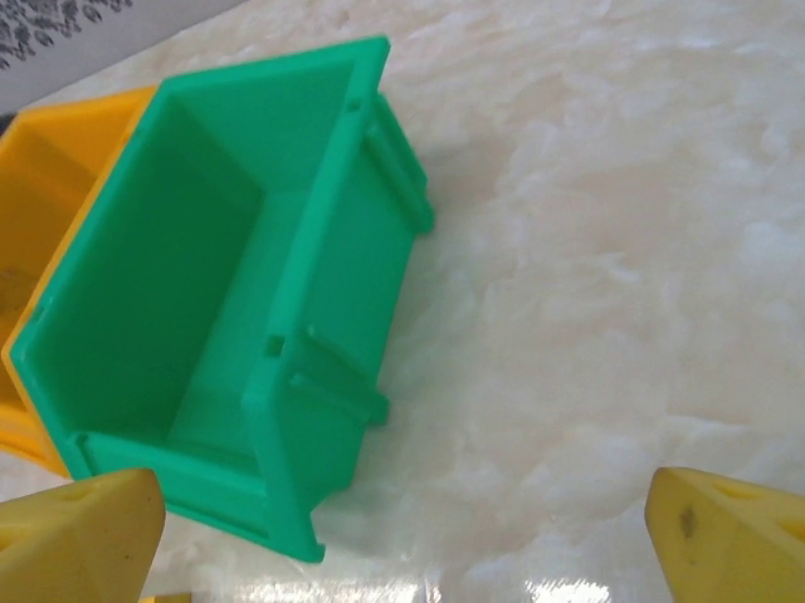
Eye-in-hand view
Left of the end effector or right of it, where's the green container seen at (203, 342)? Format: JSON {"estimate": "left"}
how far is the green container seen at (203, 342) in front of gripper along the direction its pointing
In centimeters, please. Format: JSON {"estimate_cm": 14.9}
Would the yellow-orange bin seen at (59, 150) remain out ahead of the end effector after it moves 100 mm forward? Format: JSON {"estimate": true}
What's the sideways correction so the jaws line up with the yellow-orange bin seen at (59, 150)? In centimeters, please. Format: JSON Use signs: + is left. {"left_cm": 20.2}
